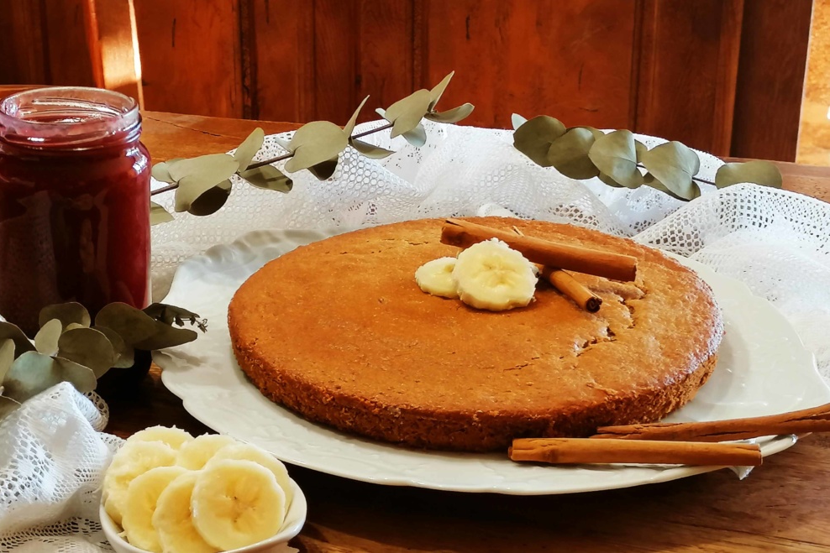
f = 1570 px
From this vantage point, how far off is the jar of red jam near (68,201)?
Answer:
71.1 cm
In this picture, how far from the camera is the sliced banana near (494,277)?
Answer:
76.4 cm
What's the as-the-crow-flies distance from the cinnamon stick near (633,452) to the jar of red jam near (68,201)?
Answer:
27.3 cm
For this image, determine the depth of the surface at (800,266).
Answer:
85.7 cm
What's the distance from my viewpoint to the surface at (49,357)?
Answer:
68.2 cm
How far away does the cinnamon stick near (633,452) sit from the point where this was shot?
Answer:
65.6 cm
